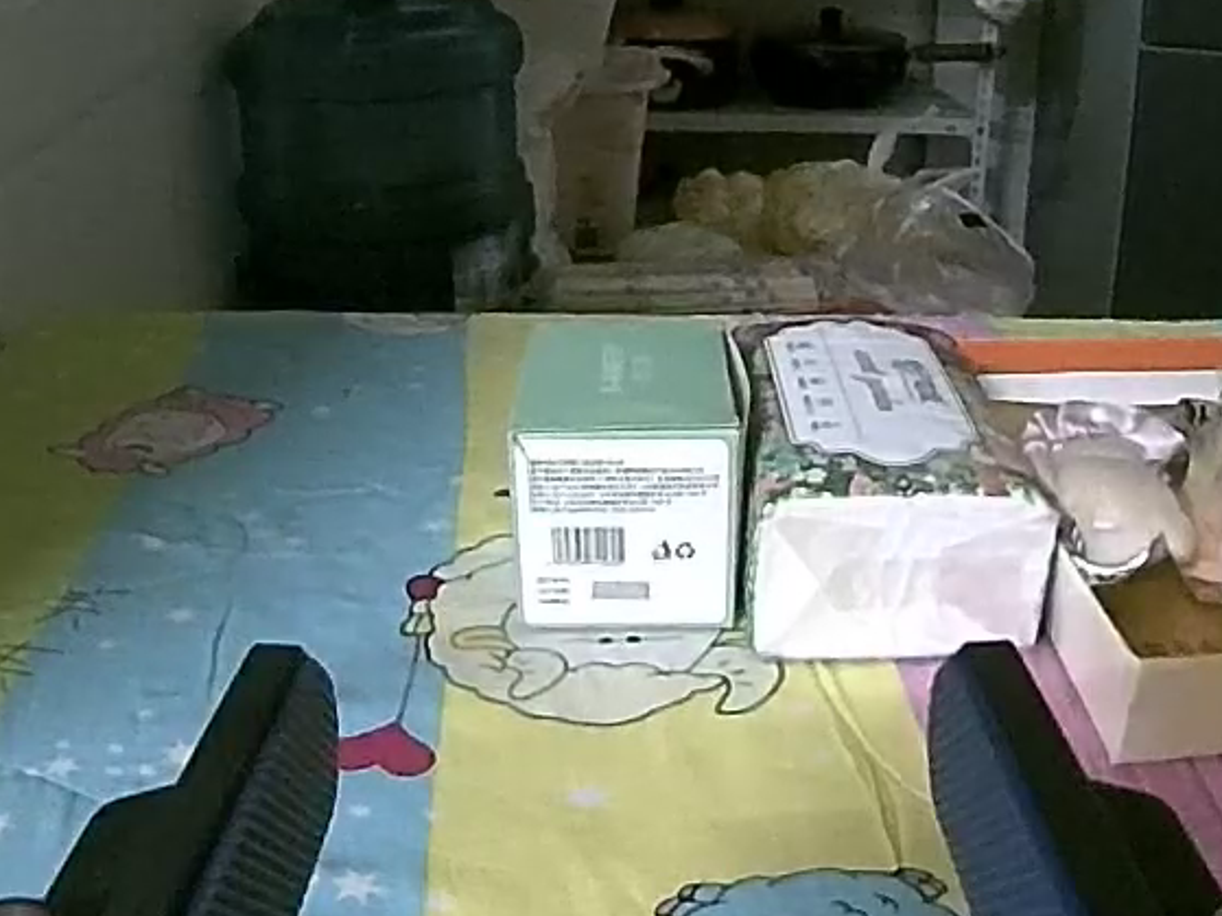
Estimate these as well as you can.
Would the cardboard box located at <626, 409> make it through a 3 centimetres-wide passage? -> no
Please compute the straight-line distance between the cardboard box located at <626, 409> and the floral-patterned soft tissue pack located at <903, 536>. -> about 8.7 centimetres
